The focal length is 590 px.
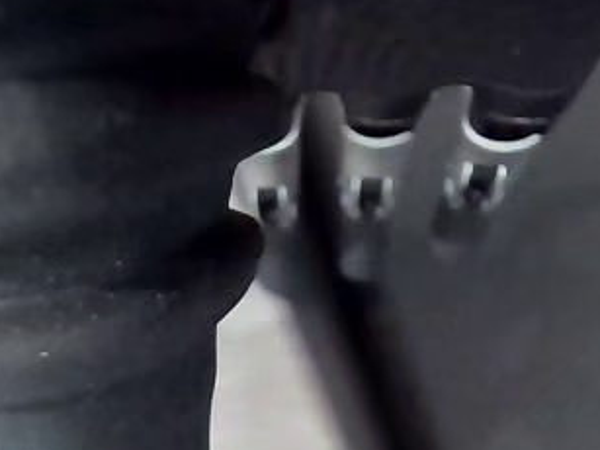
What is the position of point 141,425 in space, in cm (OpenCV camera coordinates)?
(-1.7, 2.1, 6.0)

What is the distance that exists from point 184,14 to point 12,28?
0.013 m

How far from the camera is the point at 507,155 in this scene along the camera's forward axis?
0.458 feet

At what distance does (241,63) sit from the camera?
0.197 ft

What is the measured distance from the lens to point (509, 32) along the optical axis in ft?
0.259

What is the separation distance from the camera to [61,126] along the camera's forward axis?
46mm

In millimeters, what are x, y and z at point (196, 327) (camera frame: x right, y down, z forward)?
(-10, 10, 59)

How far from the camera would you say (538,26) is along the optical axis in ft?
0.258

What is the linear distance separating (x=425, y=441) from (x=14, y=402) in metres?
0.124

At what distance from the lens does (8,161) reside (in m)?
0.044

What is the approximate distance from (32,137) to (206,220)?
0.019 meters

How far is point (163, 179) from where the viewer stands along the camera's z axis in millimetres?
52

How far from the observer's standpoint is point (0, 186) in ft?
0.146

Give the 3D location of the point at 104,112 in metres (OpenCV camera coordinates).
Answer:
(-0.014, -0.008, 0.047)

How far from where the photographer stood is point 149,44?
50 mm
